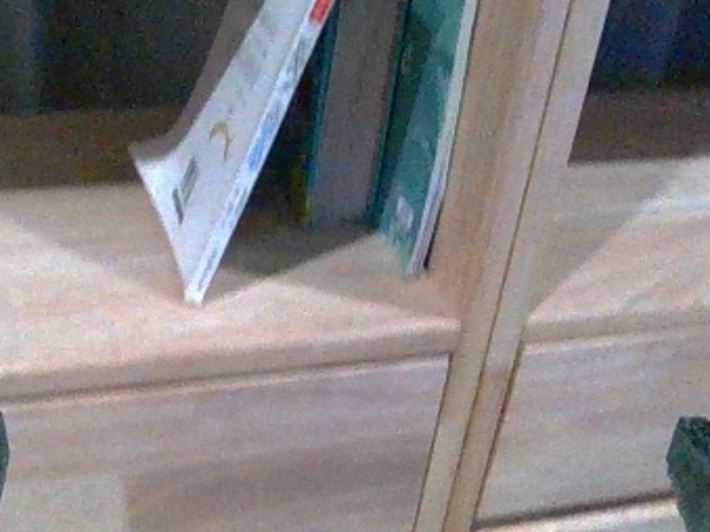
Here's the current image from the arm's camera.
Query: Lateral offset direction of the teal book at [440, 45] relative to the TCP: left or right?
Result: It's right for the teal book at [440, 45].
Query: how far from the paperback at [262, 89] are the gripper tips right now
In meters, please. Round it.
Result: About 0.30 m.
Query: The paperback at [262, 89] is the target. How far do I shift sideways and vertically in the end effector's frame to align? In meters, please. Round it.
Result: Move the gripper 0.01 m left and 0.05 m down.
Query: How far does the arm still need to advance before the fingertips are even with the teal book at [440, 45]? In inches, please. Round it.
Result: That'd be 12 in.
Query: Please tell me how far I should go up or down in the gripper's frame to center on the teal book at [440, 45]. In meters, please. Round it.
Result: Go 0.04 m down.
